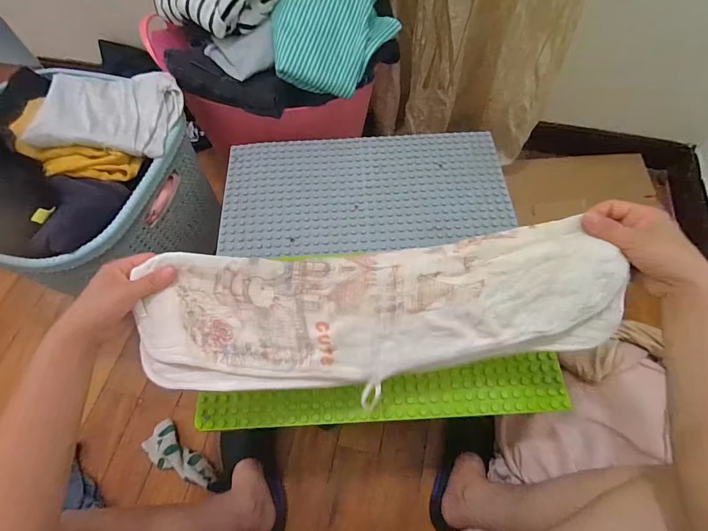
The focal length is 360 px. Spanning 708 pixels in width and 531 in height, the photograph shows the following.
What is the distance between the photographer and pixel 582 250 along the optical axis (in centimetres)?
37.8

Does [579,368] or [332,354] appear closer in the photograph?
[332,354]

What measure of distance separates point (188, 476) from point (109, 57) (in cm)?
112.5

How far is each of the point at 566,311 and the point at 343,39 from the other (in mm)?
561

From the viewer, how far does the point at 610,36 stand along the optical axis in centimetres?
94.7

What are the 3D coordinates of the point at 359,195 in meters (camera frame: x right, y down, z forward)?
(0.010, -0.126, 0.649)

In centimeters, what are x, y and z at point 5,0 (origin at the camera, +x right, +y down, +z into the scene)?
(-97.5, -74.1, 101.7)

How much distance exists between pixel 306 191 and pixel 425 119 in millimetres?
444

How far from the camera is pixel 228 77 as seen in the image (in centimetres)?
64.0

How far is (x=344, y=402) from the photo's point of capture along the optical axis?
1.620 ft

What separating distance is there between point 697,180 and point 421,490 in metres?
1.002

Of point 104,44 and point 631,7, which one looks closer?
point 631,7

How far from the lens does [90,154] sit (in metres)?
0.600

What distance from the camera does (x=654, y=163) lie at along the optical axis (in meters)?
0.986

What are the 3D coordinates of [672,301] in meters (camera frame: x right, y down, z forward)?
(0.309, 0.035, 0.354)

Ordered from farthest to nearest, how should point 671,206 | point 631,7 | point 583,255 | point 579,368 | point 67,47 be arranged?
1. point 67,47
2. point 671,206
3. point 631,7
4. point 579,368
5. point 583,255

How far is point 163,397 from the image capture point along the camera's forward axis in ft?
2.653

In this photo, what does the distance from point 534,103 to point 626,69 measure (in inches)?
13.56

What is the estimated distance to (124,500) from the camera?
0.717m

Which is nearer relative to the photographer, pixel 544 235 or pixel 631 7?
pixel 544 235

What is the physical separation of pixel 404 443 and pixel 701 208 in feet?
3.049

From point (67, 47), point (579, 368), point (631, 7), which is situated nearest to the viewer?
point (579, 368)

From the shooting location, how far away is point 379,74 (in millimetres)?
857
